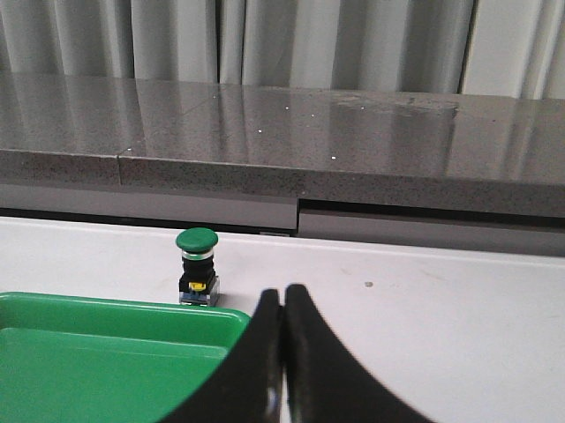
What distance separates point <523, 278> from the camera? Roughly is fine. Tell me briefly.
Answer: Somewhere near 0.49 m.
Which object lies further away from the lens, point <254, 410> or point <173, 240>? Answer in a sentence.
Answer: The farther one is point <173, 240>.
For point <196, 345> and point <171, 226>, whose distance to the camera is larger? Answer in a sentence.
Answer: Point <171, 226> is further away.
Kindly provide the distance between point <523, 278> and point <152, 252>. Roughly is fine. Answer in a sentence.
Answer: It comes to 0.43 m.
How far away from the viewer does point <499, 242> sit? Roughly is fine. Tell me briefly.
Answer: Somewhere near 0.54 m.
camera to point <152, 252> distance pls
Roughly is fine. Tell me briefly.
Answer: Around 0.52 m.
